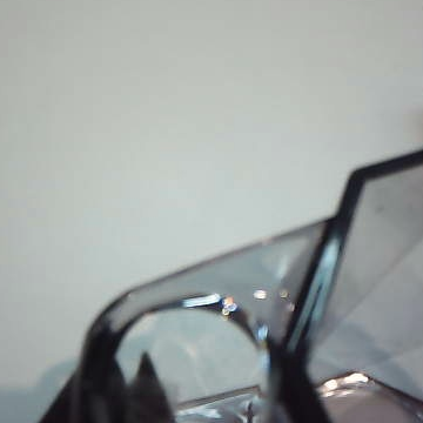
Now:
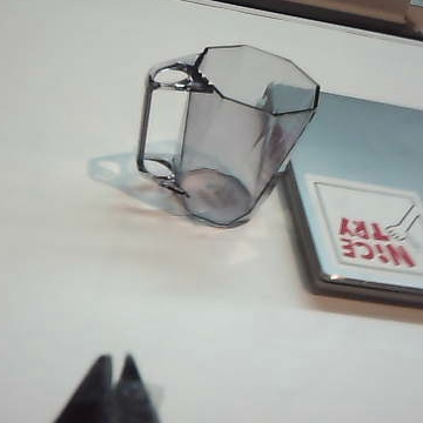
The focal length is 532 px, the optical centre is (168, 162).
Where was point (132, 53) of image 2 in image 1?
[147, 10]
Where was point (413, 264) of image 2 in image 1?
out of view
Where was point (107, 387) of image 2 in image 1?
on the gripper
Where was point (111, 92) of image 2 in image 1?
[99, 131]
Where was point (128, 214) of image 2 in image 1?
out of view
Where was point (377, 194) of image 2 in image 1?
out of view
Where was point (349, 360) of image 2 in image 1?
out of view
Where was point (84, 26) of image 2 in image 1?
out of view
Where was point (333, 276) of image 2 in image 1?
out of view
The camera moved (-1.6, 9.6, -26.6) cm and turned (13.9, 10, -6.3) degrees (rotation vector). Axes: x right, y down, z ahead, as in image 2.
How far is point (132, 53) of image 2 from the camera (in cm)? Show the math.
In image 1: (147, 10)
Lens distortion: small
With the camera's turn undone = (147, 10) rotated by (-13.9, -10, 6.3) degrees = (64, 135)
Shift in y = 135 - 53 = 82 px
Pixels from centre = 135 - 162 = -27 px
Depth = (focal length * move down - pixels from centre * move ahead) / shift = (532 * 9.6 - (-27) * (-26.6)) / 82 = (5107.2 - 718.2) / 82 = 4389 / 82 = 53.5 cm
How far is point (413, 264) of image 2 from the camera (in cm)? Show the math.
In image 1: out of view, so can't triangulate
Depth ~ 34.9 cm
